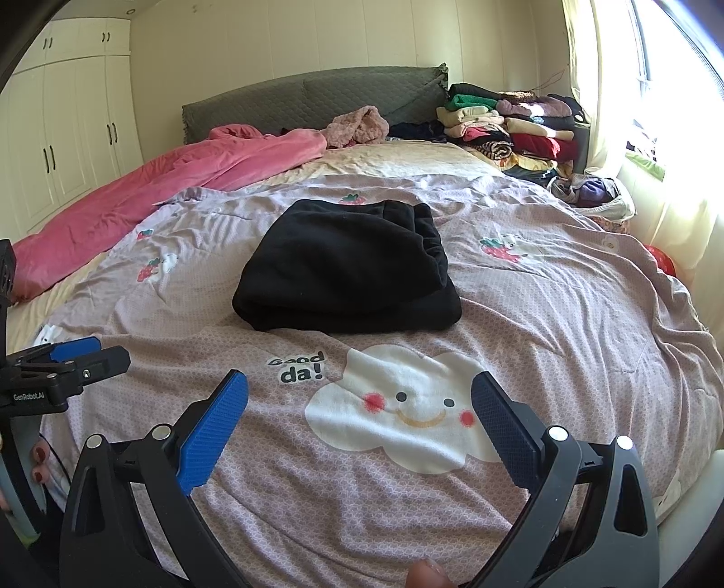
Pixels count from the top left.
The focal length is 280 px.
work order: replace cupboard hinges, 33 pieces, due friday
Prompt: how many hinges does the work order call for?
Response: 33 pieces

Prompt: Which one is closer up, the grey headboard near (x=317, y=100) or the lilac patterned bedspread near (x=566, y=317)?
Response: the lilac patterned bedspread

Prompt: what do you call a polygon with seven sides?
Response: a seven-sided polygon is called a heptagon.

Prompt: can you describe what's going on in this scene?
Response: it's a bedroom with a big bed, and a folded black piece of fabric sits in the middle of it. gripper jaws with blue pads reach in from the front, and another gripper shows at the left edge. there are white cupboards on the left and piles of folded clothes at the back right.

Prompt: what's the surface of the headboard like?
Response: quilted, with stitched lines

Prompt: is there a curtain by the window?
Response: yes, a pale cream curtain hangs beside it.

